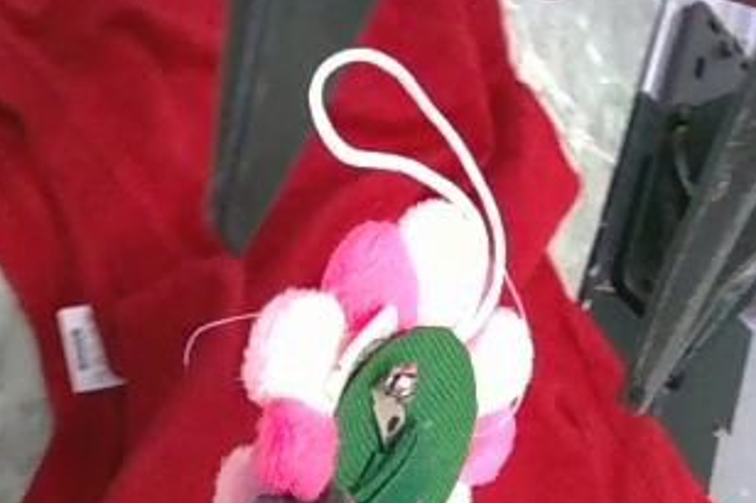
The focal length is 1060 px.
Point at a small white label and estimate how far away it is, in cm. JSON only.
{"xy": [94, 376], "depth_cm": 31.5}
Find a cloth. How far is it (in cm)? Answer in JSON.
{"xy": [50, 57], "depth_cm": 31.6}
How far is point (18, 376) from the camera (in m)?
0.31
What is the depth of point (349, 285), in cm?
14.4
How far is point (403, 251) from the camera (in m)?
0.15
